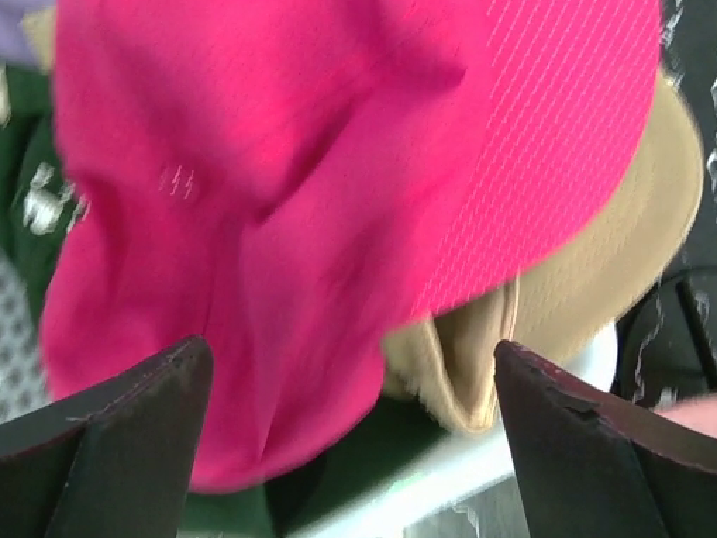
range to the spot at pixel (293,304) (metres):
0.155
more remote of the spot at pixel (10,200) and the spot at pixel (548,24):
spot at pixel (10,200)
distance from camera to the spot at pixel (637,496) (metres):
0.077
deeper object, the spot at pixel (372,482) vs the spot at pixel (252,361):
spot at pixel (372,482)
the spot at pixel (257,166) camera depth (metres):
0.155
